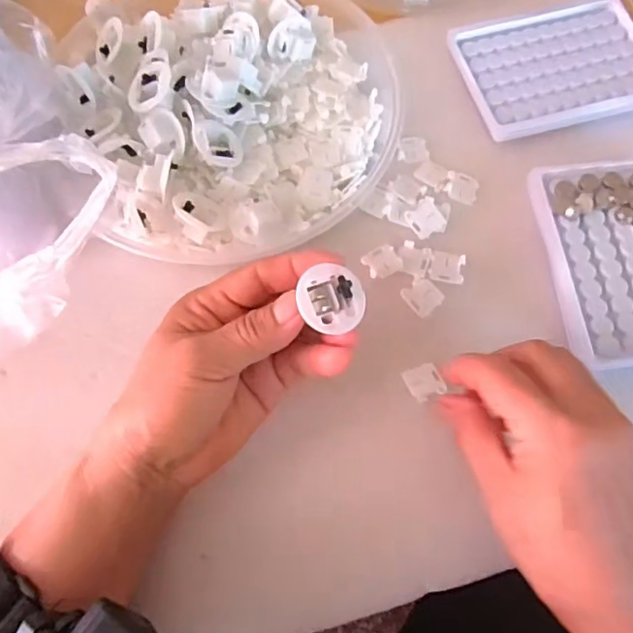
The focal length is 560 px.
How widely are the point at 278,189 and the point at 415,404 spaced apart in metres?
0.15

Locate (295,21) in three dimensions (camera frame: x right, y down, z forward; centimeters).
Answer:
(-1.4, -19.4, 36.3)

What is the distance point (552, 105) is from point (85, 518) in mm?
371

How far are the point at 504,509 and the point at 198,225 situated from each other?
8.42 inches

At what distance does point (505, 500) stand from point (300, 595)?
12.4cm

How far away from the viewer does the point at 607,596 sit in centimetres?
22.2

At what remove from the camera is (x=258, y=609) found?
290mm

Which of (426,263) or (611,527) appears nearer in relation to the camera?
(611,527)

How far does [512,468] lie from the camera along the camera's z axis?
0.805 ft

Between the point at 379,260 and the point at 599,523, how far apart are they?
0.605ft

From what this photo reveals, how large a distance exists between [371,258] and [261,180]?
0.08 meters

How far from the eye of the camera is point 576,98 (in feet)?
1.23

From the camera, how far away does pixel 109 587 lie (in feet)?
0.84

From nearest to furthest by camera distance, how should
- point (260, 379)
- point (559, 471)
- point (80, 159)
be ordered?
point (80, 159) < point (559, 471) < point (260, 379)

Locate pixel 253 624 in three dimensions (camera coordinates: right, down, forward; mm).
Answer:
(-32, 158, 287)

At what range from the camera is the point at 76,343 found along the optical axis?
335 millimetres

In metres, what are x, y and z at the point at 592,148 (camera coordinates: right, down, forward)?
(0.184, -0.112, 0.369)

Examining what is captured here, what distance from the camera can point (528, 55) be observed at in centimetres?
39.1

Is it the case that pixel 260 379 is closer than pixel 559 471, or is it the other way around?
pixel 559 471

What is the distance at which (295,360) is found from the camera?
0.896 ft

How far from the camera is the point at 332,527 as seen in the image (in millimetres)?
308

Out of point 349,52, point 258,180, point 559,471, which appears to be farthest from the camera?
point 349,52

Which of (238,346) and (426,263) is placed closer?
(238,346)
